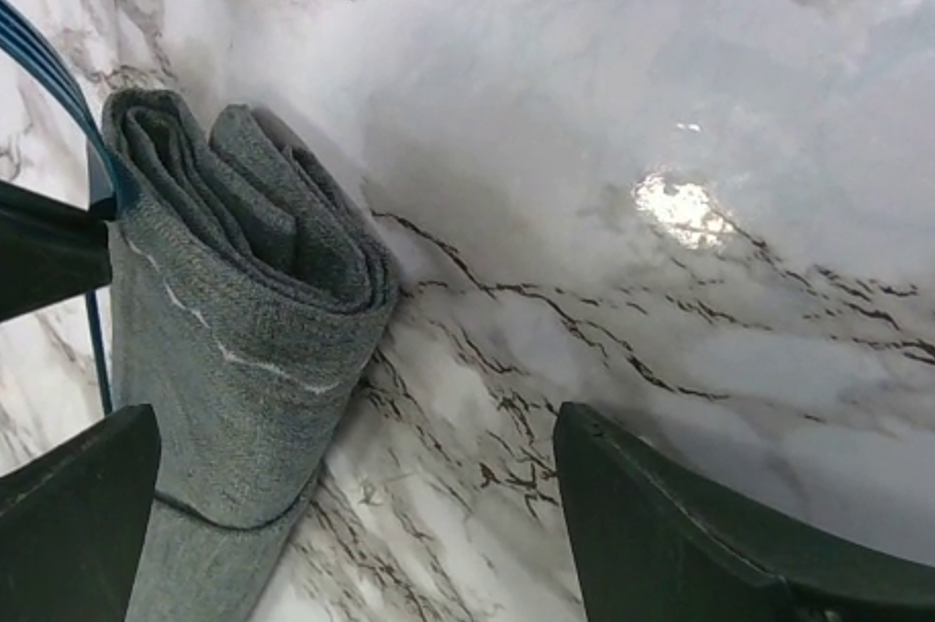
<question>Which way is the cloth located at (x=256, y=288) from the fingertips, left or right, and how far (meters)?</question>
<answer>0.020 m to the left</answer>
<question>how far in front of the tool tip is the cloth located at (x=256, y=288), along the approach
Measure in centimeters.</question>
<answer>2.7 cm</answer>
